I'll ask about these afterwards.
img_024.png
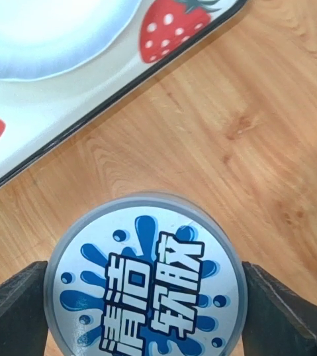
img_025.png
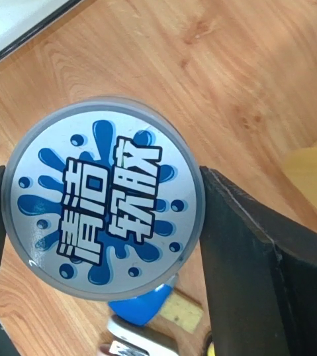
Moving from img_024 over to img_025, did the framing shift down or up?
down

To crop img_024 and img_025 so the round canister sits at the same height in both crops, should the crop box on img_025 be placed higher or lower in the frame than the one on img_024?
higher

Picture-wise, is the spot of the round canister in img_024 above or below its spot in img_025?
below

